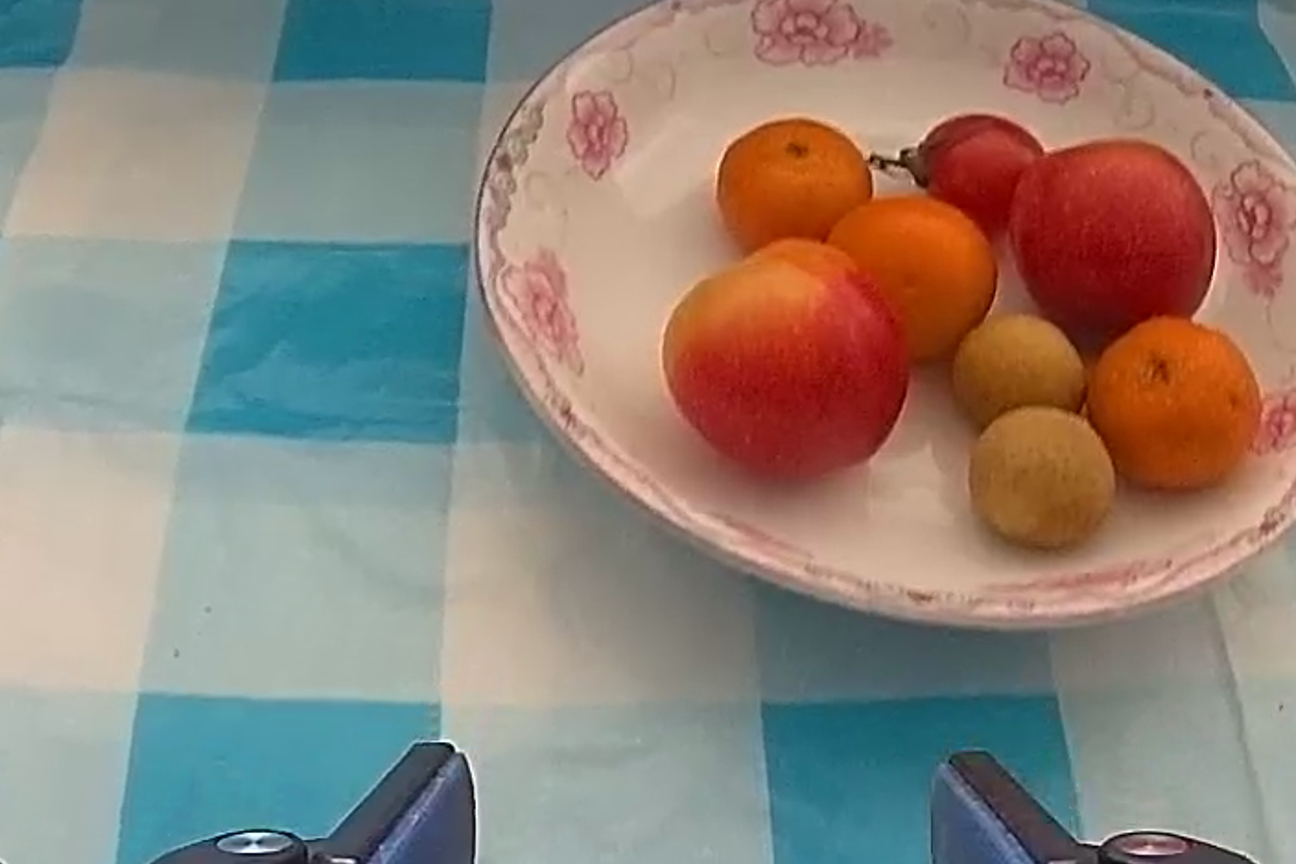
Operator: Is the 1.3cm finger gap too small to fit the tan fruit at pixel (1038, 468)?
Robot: yes
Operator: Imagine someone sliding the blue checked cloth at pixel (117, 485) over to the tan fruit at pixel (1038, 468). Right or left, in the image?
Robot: right
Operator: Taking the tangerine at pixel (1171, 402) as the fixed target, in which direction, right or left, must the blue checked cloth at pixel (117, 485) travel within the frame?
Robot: right
